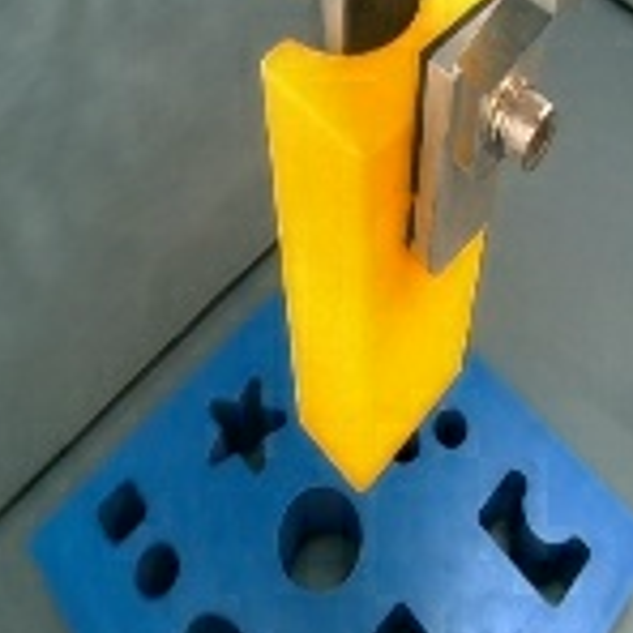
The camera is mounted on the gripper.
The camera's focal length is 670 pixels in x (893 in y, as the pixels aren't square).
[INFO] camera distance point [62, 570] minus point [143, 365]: -10.2 centimeters
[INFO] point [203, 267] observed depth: 46.1 centimeters
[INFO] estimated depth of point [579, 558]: 33.3 centimeters
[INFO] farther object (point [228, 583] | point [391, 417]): point [228, 583]
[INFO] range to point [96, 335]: 42.7 centimeters
